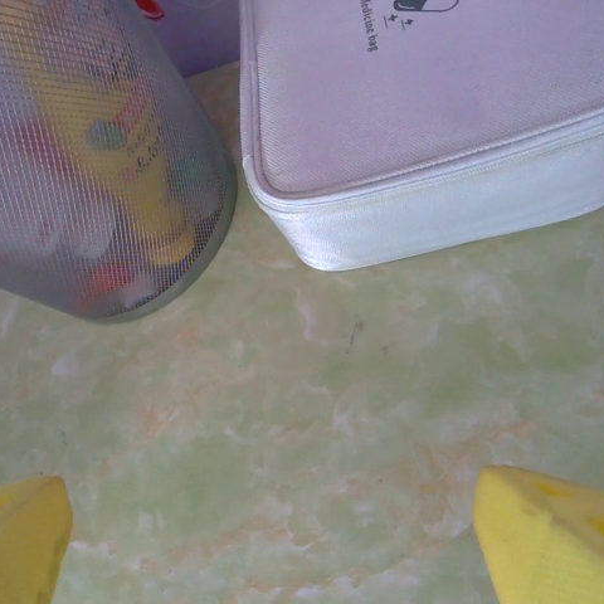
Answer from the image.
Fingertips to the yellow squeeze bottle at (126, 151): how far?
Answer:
0.240m
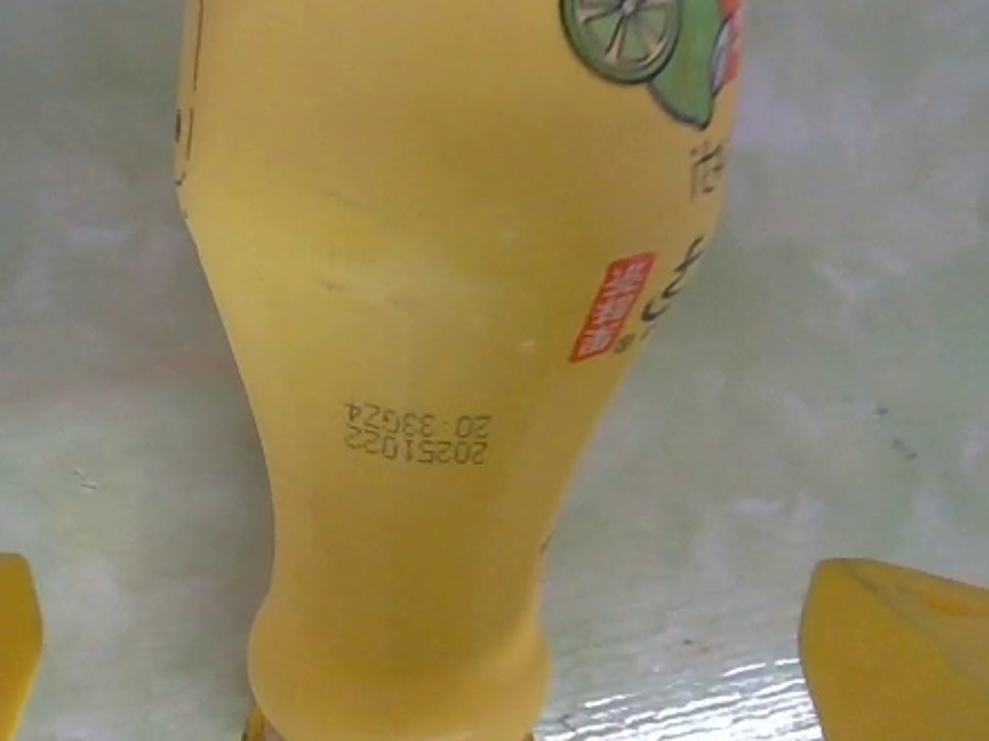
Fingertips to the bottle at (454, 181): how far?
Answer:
0.041m
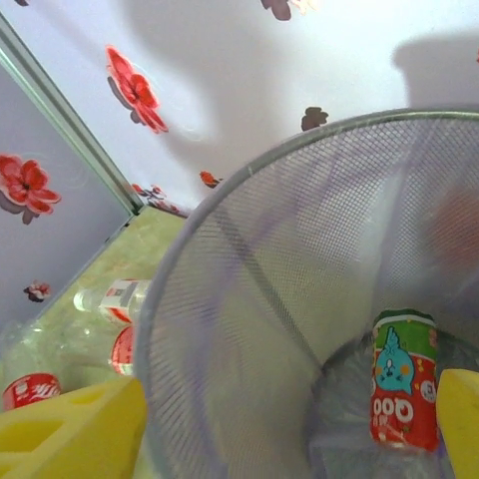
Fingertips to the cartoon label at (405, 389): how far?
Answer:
0.285m
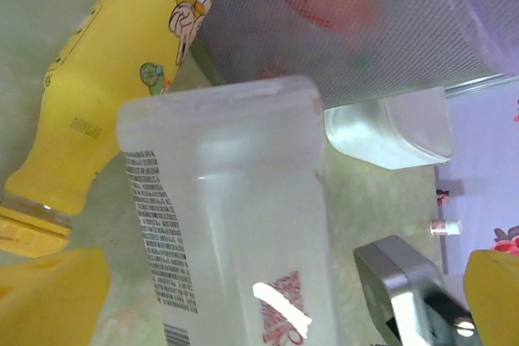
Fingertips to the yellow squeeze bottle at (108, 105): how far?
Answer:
0.152m
